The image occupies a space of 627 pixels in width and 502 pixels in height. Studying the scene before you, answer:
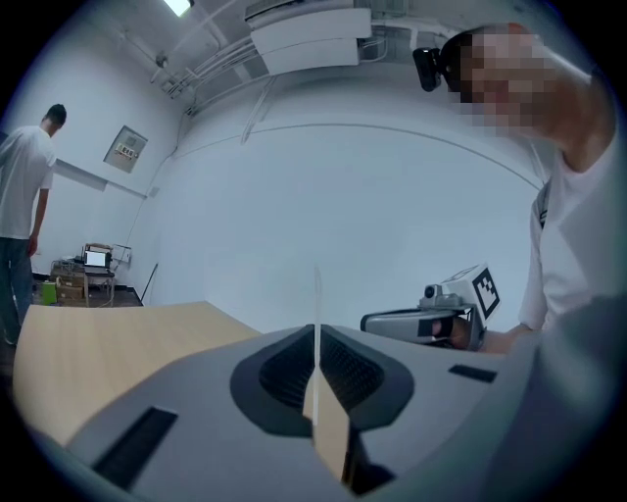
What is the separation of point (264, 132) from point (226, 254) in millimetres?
1001

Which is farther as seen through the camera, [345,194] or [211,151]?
[211,151]

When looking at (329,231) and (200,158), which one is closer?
(329,231)

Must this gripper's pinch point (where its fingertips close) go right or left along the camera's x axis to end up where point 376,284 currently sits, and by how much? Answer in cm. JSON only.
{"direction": "right", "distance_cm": 27.6}

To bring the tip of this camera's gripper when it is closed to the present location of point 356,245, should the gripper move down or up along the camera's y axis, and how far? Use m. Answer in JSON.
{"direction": "up", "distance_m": 0.083}

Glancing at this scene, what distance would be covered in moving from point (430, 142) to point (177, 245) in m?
2.091

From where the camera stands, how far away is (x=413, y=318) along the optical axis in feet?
0.428

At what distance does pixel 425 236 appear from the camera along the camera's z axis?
0.615 m

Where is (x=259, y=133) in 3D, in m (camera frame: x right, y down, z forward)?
(-0.459, -0.976, 0.987)

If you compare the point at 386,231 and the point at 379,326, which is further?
the point at 386,231

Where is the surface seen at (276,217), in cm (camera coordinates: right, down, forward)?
(-21.7, -19.8, 81.6)

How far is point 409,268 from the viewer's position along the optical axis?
0.615 m

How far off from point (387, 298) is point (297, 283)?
0.438 metres

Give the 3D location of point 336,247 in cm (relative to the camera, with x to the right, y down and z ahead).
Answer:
(10.5, -2.1, 71.1)

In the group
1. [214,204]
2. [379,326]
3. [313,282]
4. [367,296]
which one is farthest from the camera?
[214,204]

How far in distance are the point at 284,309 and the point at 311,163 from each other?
85.2cm

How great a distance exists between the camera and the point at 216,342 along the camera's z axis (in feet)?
1.668

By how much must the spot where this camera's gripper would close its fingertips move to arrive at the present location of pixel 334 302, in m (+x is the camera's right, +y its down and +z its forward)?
(0.085, 0.186, 0.565)

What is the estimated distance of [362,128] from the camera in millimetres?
774

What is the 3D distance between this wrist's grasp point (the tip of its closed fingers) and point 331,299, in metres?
0.600

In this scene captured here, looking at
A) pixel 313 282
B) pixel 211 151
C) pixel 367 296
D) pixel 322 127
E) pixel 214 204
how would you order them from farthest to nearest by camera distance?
pixel 211 151, pixel 214 204, pixel 322 127, pixel 313 282, pixel 367 296

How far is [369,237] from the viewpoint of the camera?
680 mm

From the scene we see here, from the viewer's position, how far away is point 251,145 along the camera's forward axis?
0.982 m

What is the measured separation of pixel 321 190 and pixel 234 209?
60.0 cm

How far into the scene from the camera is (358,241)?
69.1 cm

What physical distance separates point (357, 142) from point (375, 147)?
119 mm

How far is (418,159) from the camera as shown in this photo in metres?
0.667
